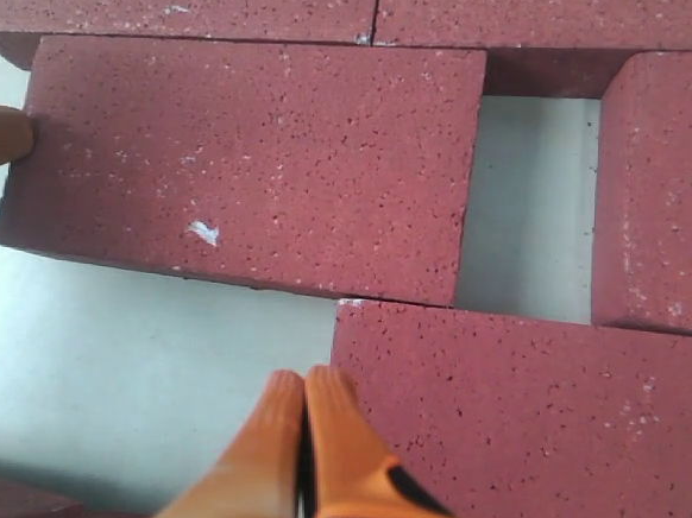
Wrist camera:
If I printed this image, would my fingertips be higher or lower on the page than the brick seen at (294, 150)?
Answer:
Lower
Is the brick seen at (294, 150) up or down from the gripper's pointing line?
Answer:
Up
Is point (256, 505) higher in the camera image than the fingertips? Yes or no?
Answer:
No
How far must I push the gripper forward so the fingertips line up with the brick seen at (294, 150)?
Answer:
17.8 cm
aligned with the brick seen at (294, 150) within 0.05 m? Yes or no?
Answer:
Yes
